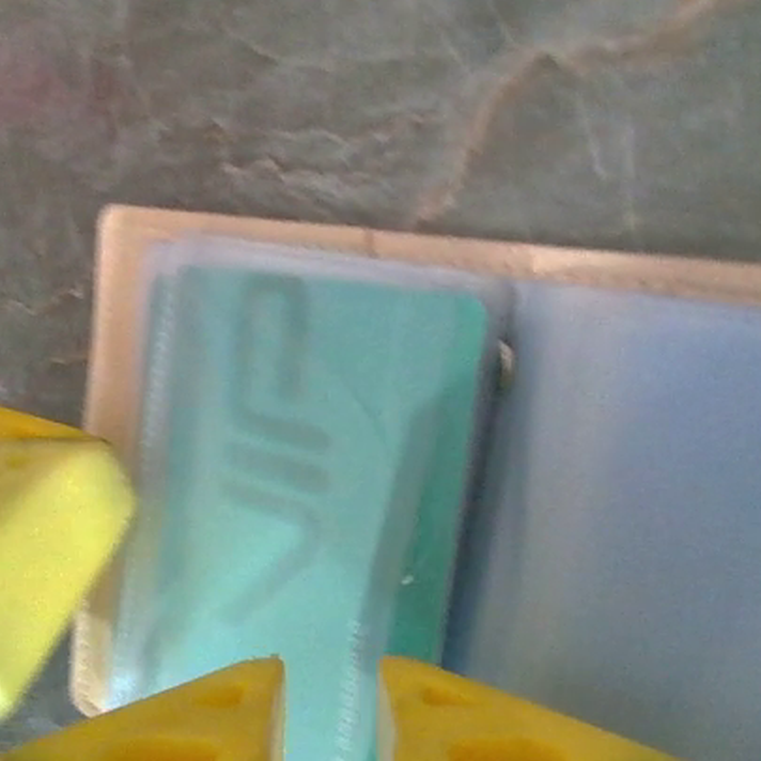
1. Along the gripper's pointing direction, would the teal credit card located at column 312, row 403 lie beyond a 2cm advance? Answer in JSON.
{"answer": true}
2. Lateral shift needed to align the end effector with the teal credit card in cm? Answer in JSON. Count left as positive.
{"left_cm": 0.3}
